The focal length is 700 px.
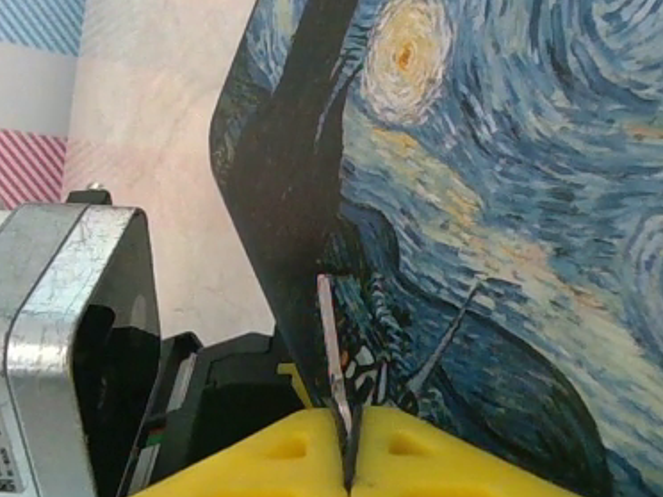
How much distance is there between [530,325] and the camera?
0.286ft

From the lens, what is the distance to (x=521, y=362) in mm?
89

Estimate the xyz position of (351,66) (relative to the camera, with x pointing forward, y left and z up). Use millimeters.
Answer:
(130, -4, 34)

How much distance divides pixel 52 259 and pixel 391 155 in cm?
6.1

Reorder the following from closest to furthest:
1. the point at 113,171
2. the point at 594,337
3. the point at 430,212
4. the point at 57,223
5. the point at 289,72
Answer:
the point at 594,337
the point at 430,212
the point at 57,223
the point at 289,72
the point at 113,171

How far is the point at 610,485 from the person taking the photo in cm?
7.9

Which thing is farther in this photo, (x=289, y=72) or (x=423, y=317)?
(x=289, y=72)

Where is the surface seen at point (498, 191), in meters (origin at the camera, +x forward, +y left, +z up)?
(0.091, -0.022, 0.008)

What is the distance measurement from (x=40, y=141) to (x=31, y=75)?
0.068 metres

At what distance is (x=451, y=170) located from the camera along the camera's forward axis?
10.1 centimetres

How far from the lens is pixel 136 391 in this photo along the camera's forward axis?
15.2cm

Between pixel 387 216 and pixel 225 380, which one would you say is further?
pixel 225 380

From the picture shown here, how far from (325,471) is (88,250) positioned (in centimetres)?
6.9

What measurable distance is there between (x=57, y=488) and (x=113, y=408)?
0.053 feet

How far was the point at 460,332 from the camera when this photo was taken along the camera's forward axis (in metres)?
0.098

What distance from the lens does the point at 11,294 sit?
115 mm

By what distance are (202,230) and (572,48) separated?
1.003 feet

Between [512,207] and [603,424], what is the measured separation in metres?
0.028

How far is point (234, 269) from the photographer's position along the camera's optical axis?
335mm

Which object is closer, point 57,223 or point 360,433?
point 360,433

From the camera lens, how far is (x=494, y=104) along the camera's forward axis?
0.305 ft

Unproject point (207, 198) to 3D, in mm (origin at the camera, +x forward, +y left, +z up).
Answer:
(369, 65, 27)

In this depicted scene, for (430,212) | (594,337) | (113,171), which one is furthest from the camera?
(113,171)
